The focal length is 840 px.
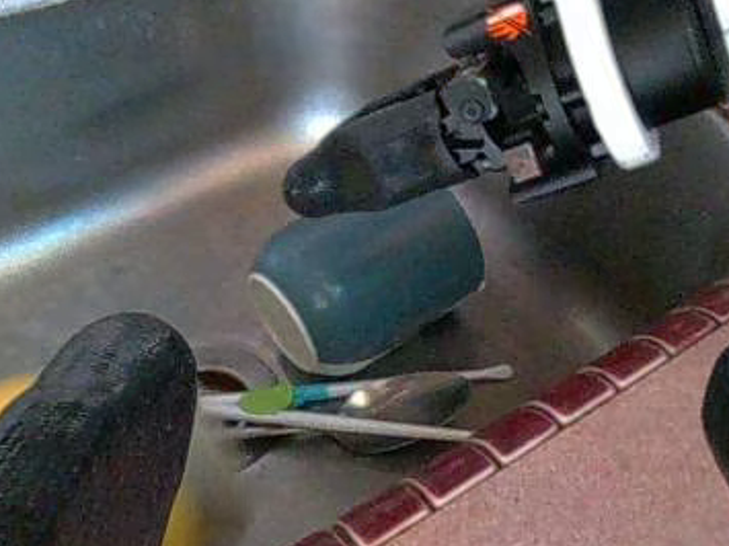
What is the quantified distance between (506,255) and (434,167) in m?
0.192

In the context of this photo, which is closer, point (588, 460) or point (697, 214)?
point (588, 460)

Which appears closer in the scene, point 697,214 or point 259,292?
point 697,214

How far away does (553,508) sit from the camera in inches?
7.10

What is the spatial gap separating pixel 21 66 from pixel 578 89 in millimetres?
283

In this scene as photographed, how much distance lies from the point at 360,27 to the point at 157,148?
0.131 meters

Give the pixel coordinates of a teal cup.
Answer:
(368, 280)

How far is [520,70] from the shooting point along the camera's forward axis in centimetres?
23.0

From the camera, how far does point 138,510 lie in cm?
8.5

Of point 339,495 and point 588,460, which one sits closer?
point 588,460

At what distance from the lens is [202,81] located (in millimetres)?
460

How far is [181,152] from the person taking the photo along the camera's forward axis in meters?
0.480

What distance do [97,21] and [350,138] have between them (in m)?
0.205

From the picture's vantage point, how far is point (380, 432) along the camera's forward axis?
367 millimetres

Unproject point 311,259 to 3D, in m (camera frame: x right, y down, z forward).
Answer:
(-0.023, -0.006, 0.370)

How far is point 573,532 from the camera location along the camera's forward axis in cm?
17.6

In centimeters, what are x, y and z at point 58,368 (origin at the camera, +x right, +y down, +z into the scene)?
(-3.1, 1.0, 8.5)

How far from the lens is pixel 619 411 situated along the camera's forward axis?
0.649 ft
